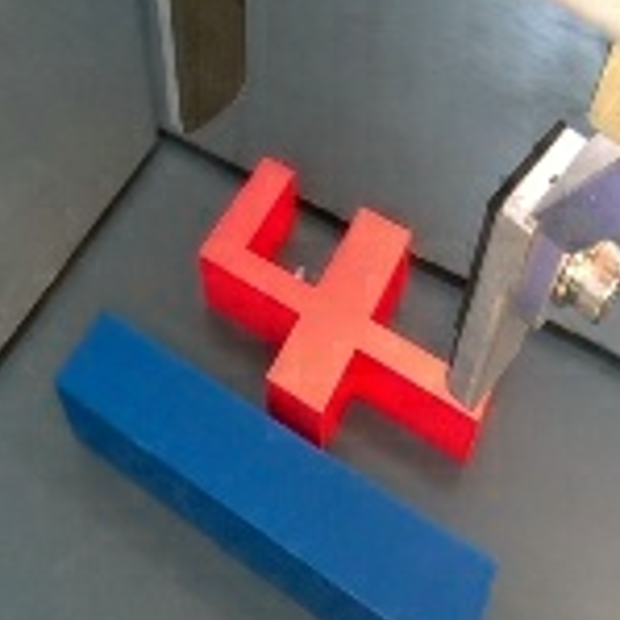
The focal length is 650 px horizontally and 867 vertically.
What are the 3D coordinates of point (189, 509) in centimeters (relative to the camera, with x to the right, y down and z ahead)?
(-5.4, 6.7, 28.9)

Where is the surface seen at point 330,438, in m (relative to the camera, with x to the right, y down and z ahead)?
(0.010, 0.048, 0.323)

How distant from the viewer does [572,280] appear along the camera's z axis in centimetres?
12.7

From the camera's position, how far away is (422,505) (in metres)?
0.306

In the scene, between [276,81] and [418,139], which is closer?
[418,139]

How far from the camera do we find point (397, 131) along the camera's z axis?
1.230 feet

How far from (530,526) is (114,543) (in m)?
0.193

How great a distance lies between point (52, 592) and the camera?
0.925 ft

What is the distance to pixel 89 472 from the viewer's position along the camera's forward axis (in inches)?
12.28

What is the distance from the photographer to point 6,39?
35.7cm

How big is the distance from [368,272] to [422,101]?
0.086m

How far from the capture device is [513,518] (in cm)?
30.4

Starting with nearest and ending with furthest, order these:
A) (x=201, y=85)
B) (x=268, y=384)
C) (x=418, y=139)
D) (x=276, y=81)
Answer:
(x=201, y=85) < (x=268, y=384) < (x=418, y=139) < (x=276, y=81)

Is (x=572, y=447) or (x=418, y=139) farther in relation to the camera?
(x=418, y=139)

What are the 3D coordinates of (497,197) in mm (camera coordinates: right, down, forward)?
(35, -16, 123)

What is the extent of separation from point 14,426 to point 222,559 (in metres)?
0.122

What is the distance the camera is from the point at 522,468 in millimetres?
317

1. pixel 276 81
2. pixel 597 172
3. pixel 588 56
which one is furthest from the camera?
pixel 276 81

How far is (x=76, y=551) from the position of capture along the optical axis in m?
0.292

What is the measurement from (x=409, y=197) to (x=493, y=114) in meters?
0.055

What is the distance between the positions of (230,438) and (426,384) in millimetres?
93

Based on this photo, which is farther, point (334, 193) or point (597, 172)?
point (334, 193)

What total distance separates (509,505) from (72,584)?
0.203 m
